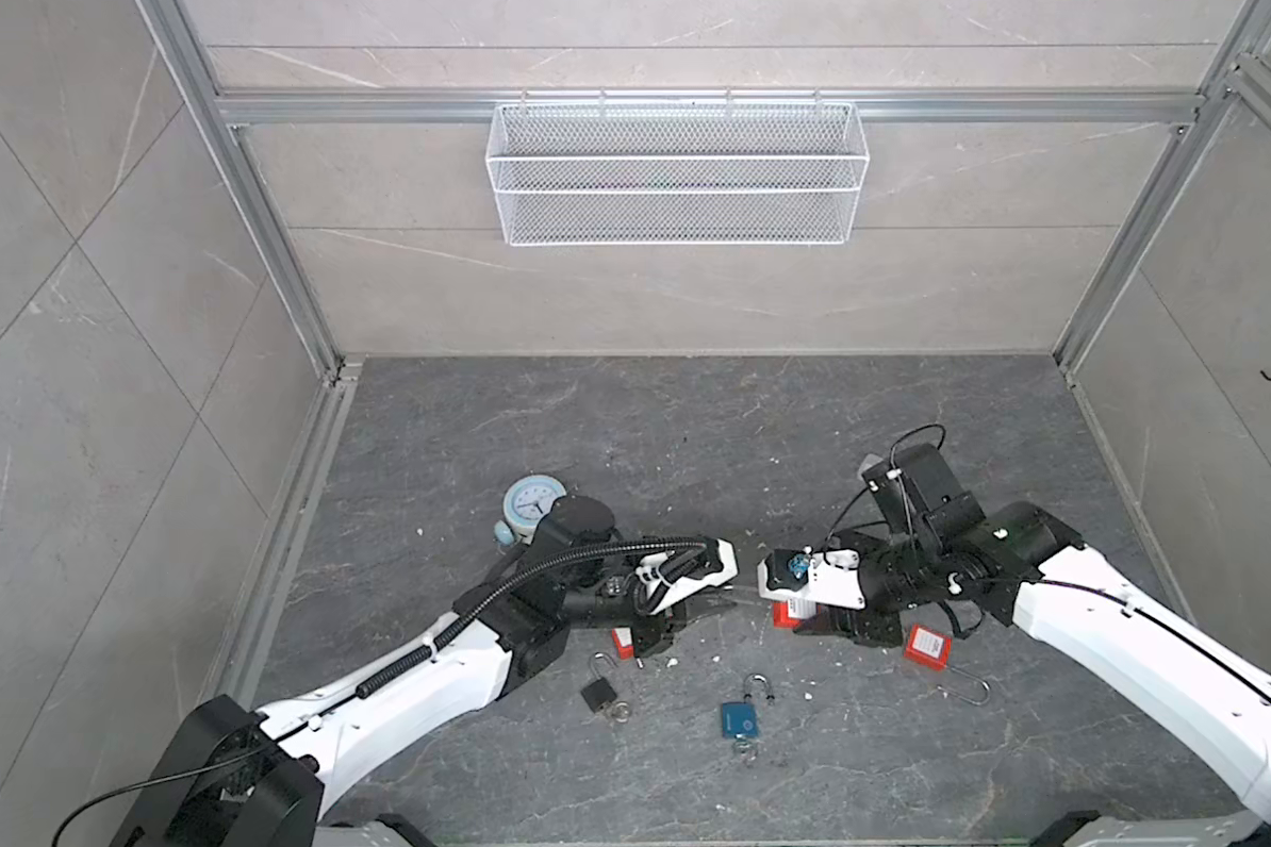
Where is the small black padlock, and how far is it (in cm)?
(599, 693), 89.3 cm
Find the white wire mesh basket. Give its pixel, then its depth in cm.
(603, 170), 91.9 cm
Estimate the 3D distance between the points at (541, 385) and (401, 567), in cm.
35.3
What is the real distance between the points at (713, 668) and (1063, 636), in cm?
46.1
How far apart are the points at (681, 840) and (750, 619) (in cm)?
26.1
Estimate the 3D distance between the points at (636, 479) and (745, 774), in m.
0.412
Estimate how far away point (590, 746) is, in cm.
85.7
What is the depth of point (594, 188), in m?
0.957
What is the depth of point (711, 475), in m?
1.094
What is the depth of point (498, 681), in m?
0.588
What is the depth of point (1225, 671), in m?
0.463
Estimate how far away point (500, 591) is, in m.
0.644
